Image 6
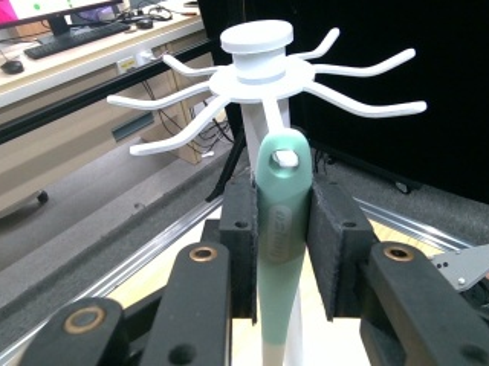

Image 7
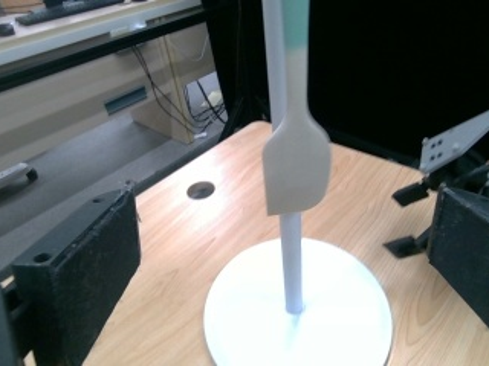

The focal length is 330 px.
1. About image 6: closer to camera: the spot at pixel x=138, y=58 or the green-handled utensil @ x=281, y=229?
green-handled utensil @ x=281, y=229
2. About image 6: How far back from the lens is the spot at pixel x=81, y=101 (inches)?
39.0
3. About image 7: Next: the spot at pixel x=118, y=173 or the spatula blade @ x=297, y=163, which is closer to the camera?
spatula blade @ x=297, y=163
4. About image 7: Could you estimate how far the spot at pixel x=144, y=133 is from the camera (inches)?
78.6
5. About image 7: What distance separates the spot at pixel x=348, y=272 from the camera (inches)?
15.9
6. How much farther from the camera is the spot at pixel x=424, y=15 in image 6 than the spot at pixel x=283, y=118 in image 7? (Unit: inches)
30.2
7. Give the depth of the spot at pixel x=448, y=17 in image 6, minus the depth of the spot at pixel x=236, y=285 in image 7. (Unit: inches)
20.4
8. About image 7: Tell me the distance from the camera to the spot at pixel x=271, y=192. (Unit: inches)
9.4
